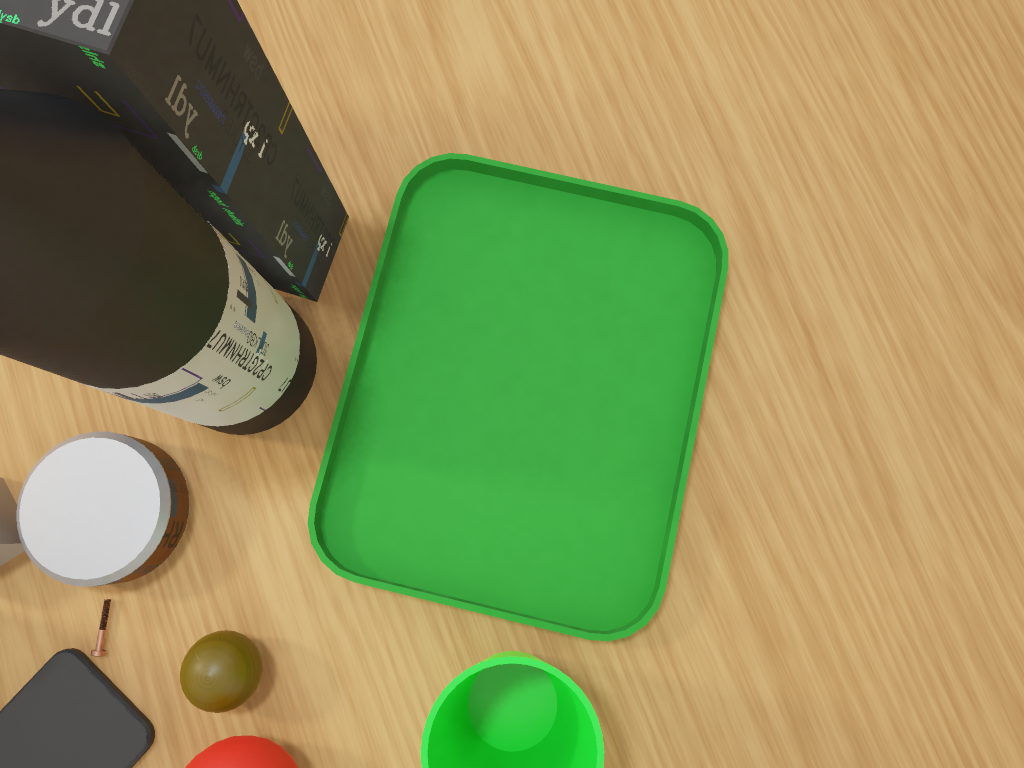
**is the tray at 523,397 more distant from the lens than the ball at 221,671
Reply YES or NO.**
YES.

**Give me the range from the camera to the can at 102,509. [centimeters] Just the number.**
44.2

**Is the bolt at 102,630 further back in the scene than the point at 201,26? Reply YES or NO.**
YES.

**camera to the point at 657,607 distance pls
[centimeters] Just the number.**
44.8

